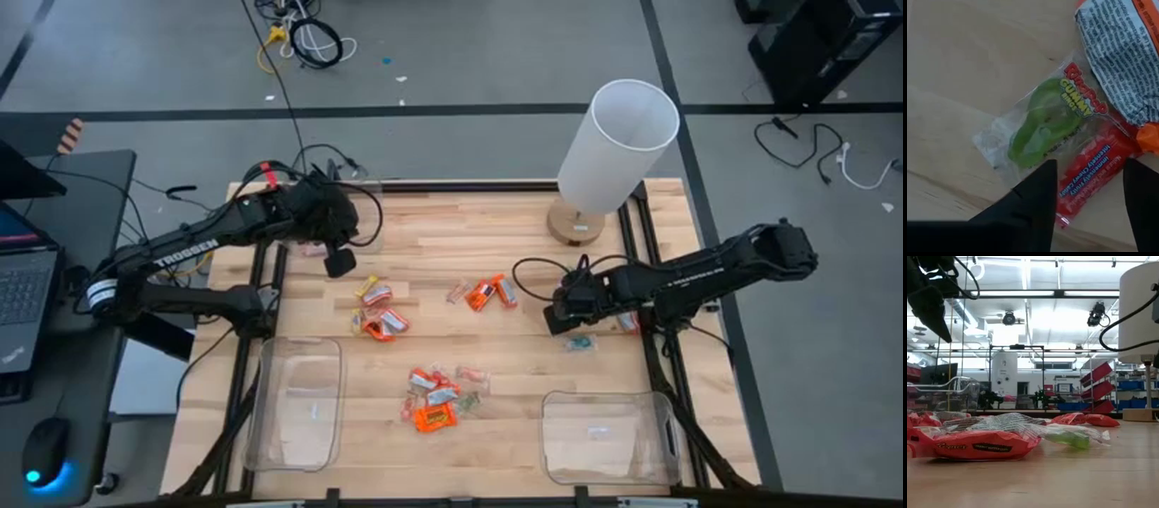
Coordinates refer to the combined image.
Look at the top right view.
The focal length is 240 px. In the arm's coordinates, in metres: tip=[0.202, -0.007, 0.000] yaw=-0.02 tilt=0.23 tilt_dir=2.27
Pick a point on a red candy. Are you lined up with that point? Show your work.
Red candy: pixel (1092, 171)
Going straight down, the gripper lands at: (1086, 162)
Error right in the picture ≈ 0.002 m
Error up in the picture ≈ -0.005 m
Picture right, in the arm's axes = (cos(yaw), sin(yaw)) = (cos(-0.02), sin(-0.02)) = (1.000, -0.020)
Picture up, in the arm's axes = (-sin(yaw), cos(yaw)) = (0.020, 1.000)
Move = error right × picture right + error up × picture up = 0.002 × (1.000, -0.020) + (-0.005) × (0.020, 1.000) = (0.002, -0.005) m
Target = tip + move = (0.202, -0.007) + (0.002, -0.005) = (0.204, -0.012) m
Length of the move = √(0.002² + (-0.005)²) = 0.005 m
Lined up (within 0.02 m)? 0.005 < 0.02, so yes
